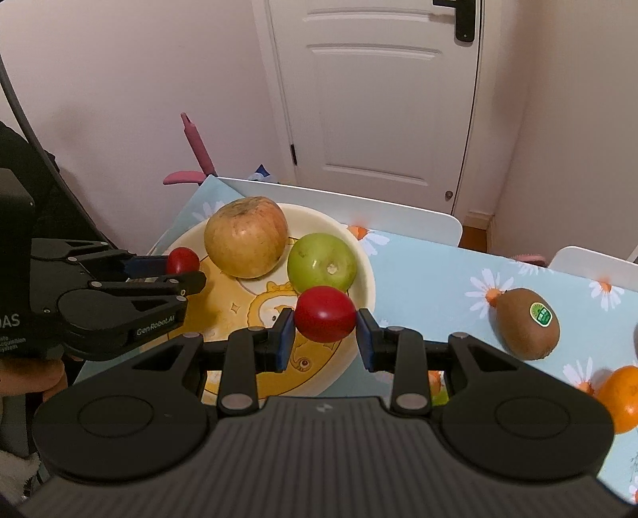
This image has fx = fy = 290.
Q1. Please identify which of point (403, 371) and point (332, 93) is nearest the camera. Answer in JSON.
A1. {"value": "point (403, 371)"}

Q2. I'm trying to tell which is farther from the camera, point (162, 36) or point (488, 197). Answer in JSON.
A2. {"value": "point (488, 197)"}

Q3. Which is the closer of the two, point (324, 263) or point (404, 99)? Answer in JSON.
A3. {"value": "point (324, 263)"}

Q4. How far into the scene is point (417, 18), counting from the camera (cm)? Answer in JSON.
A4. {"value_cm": 73.2}

